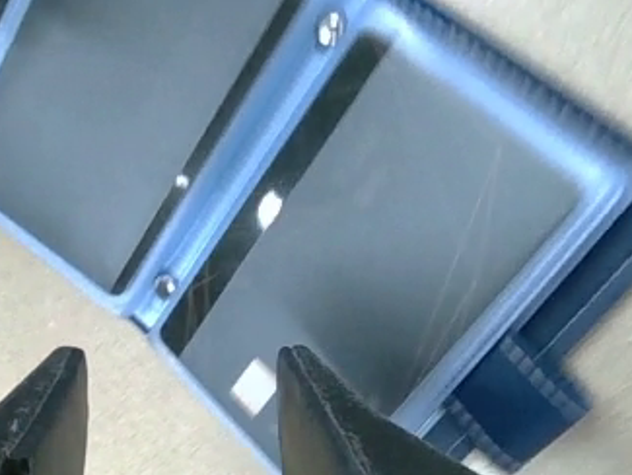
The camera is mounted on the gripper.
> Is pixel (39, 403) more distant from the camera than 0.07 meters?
yes
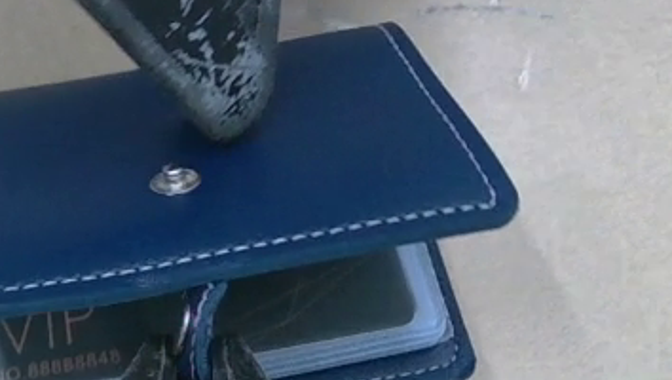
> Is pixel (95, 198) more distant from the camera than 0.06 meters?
yes
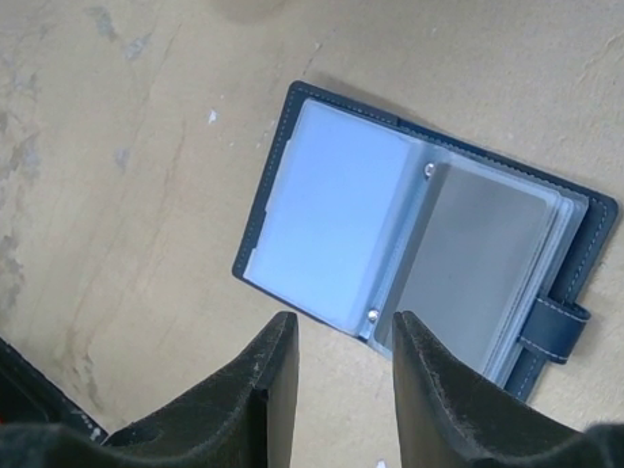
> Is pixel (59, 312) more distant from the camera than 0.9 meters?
no
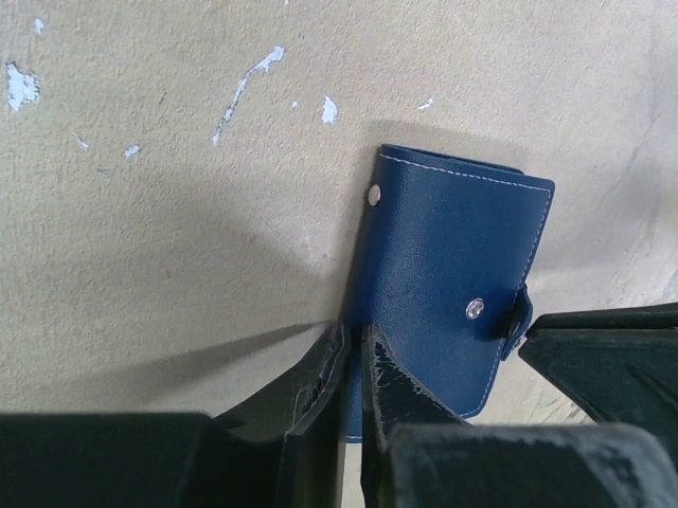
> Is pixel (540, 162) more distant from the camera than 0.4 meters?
no
